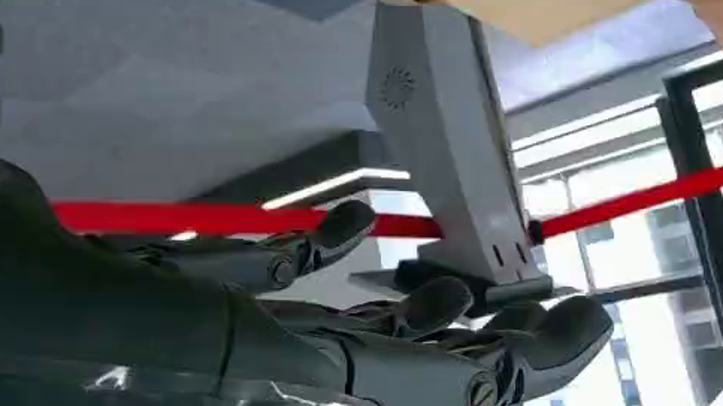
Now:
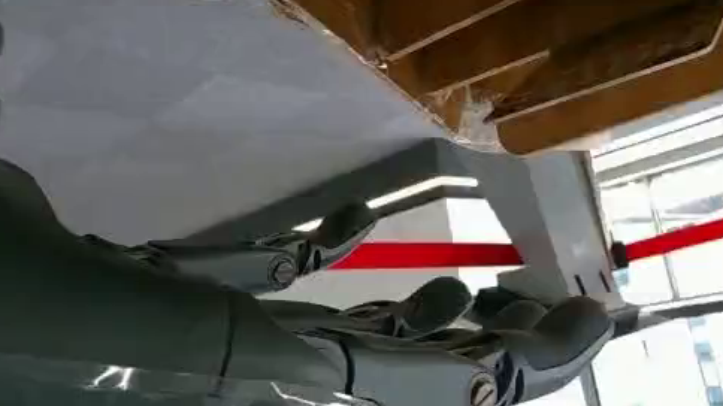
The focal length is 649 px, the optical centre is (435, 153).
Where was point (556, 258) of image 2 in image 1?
[475, 230]
